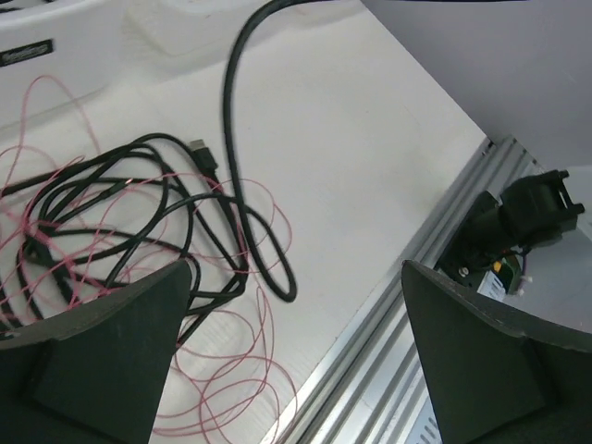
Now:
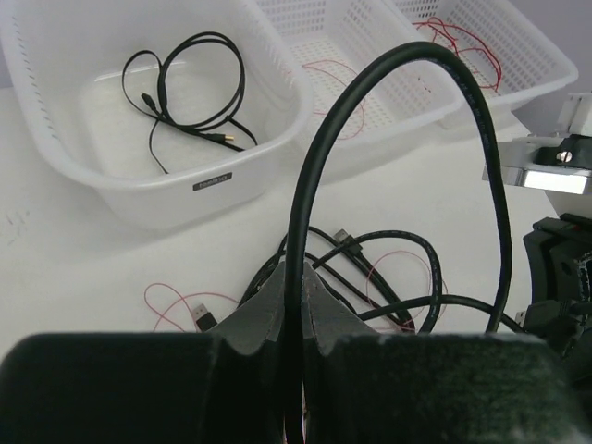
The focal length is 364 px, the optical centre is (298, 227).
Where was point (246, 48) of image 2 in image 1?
out of view
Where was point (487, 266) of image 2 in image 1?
[361, 146]
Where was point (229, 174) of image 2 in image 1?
[49, 42]
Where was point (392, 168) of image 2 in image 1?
[256, 55]
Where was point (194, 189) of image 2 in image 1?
[1, 63]
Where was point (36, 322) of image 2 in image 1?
out of view
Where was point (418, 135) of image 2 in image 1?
[276, 20]
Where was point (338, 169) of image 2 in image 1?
[195, 57]
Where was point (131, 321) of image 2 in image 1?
out of view
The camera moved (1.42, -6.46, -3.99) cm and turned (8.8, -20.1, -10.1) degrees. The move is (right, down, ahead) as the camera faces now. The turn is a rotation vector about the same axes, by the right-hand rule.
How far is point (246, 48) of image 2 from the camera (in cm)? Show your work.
In image 1: out of view, so can't triangulate
Depth ≈ 50.5 cm
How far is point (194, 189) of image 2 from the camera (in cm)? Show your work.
In image 1: (1, 63)
Lens distortion: small
Without the rotation = (1, 63) rotated by (-8.8, 20.1, 10.1) degrees = (201, 119)
Shift in y = 119 - 189 = -70 px
Pixels from centre = 119 - 227 = -108 px
Depth = (focal length · move down - pixels from centre · move ahead) / shift = (364 · (-6.46) - (-108) · (-3.99)) / (-70) = (-2351.44 - 430.92) / (-70) = -2782.36 / (-70) = 39.7 cm
